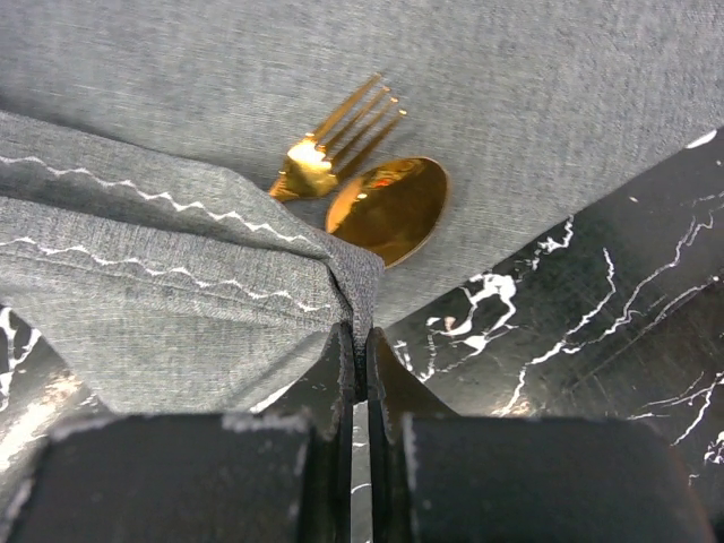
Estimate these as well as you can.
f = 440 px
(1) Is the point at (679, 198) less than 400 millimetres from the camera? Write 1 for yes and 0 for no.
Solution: 1
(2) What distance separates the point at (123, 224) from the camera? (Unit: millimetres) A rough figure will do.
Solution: 192
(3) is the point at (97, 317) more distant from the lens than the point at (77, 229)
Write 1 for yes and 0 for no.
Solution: 1
